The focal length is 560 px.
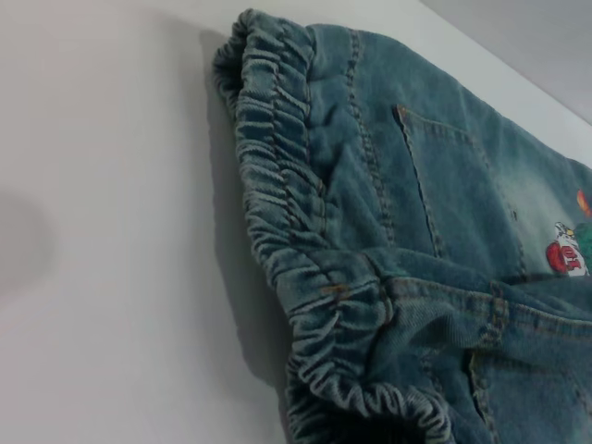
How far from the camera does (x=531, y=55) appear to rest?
56.2 cm

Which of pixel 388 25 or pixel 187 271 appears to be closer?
pixel 187 271

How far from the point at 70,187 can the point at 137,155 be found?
0.106 ft

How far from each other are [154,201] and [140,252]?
0.075ft

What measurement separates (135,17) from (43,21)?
1.73 inches

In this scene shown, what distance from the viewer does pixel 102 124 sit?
0.217 meters

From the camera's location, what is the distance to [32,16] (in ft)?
0.700

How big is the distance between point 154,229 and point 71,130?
4.7 centimetres

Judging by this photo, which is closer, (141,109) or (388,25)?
(141,109)

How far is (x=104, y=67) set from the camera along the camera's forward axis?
0.745ft

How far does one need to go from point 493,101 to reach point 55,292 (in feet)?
1.414

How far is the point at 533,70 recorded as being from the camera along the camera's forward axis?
589 millimetres

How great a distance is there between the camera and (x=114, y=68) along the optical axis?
9.06 inches

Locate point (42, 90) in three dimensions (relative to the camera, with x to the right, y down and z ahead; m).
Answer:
(-0.090, -0.048, 0.205)

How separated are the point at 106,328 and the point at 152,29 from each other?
0.137 m

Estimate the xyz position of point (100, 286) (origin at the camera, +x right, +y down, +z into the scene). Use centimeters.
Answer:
(-6.5, 2.1, 19.3)

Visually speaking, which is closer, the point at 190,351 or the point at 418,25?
the point at 190,351

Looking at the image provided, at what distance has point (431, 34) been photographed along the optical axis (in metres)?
0.465

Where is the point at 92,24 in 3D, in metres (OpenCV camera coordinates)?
(-0.081, -0.081, 0.231)

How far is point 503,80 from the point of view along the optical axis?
0.545 metres

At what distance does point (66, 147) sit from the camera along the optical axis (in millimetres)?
203
